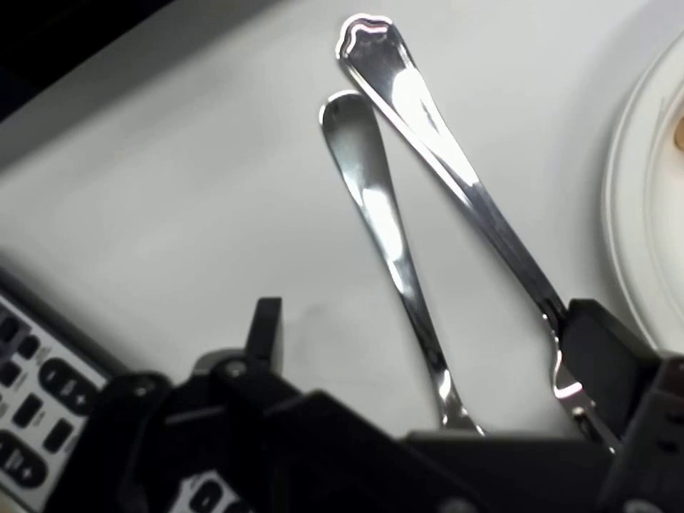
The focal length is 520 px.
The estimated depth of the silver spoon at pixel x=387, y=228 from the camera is 18 cm.
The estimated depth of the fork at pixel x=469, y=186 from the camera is 18 cm.
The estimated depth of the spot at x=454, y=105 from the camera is 18 cm.
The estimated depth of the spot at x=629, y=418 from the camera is 13 cm.
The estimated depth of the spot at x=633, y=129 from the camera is 17 cm.
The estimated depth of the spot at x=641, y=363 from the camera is 13 cm.
